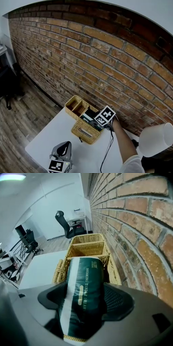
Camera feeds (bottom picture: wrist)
Of the dark green tissue pack @ (x=83, y=284) and the spot at pixel (x=67, y=223), the more remote from the camera is the spot at pixel (x=67, y=223).
Measured in 3D, the distance from the spot at pixel (x=74, y=276) to the dark green tissue pack @ (x=83, y=284) is two centimetres.
In the real scene, the spot at pixel (x=85, y=302) and the spot at pixel (x=47, y=235) are separated by three hundred forty-four centimetres, point to point.
From the viewpoint of this photo, the spot at pixel (x=74, y=276) is nine centimetres away.
The camera sees the spot at pixel (x=123, y=238) at a depth of twenty centimetres.
Comparing the spot at pixel (x=85, y=302) with the spot at pixel (x=47, y=235), the object at greater depth is the spot at pixel (x=47, y=235).
